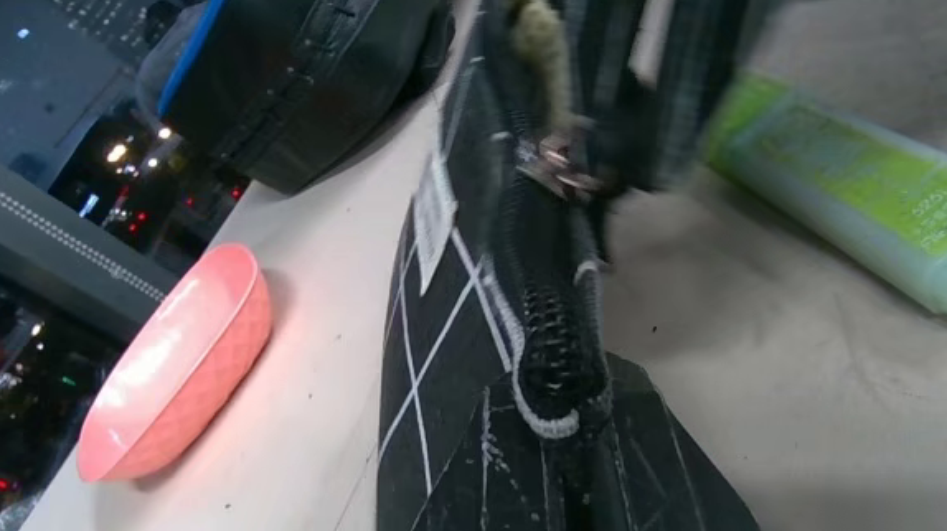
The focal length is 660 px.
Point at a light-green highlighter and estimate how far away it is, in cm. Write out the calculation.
Position in the image: (871, 198)
Endpoints: (850, 256), (899, 135)
Size in the image = sqrt((899 - 850)**2 + (256 - 135)**2) = 131 px
Actual size ~ 2.7 cm
Distance = focal length * actual size / size in the image = 660 * 2.7 / 131 = 13.6 cm
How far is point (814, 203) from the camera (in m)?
0.145
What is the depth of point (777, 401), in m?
0.133
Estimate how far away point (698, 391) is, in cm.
14.7
